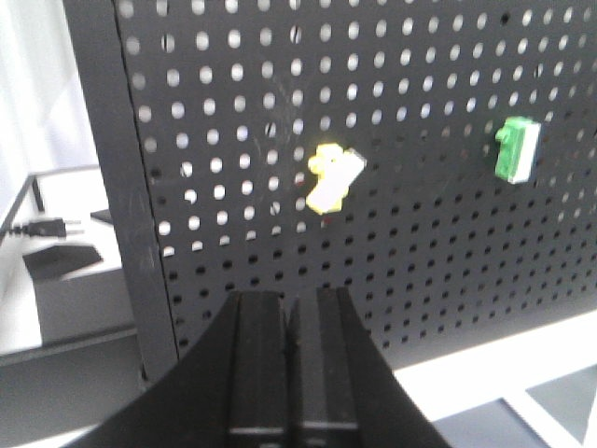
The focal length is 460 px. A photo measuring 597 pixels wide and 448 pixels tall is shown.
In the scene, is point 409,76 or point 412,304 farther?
point 412,304

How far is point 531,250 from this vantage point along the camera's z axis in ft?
1.154

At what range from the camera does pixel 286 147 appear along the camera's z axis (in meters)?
0.258

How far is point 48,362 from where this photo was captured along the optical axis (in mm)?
297

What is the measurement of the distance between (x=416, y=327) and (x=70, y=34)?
29.0 cm

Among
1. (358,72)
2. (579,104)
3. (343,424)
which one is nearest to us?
(343,424)

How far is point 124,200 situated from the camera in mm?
239

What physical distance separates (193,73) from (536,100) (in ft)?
0.720

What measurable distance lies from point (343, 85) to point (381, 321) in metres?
0.173

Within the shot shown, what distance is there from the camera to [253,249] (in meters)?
0.276

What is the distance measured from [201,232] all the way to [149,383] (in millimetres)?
107

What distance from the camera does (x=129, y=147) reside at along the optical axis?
0.754 feet

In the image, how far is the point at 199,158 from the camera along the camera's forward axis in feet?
0.803

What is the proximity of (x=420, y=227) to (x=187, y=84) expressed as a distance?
17.6cm

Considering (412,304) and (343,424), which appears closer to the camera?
(343,424)

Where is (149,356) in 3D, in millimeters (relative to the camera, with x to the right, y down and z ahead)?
(-84, 92, 282)

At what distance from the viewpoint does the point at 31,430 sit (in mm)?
313

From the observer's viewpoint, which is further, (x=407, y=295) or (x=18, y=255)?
(x=18, y=255)

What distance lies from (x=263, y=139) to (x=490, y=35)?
148mm

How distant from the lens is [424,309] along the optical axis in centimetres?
34.0

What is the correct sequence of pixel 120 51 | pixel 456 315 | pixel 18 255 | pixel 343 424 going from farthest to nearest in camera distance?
pixel 18 255
pixel 456 315
pixel 120 51
pixel 343 424

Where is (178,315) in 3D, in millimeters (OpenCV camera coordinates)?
(-66, 66, 277)

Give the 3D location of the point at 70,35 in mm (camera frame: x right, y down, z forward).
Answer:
(-95, -74, 202)
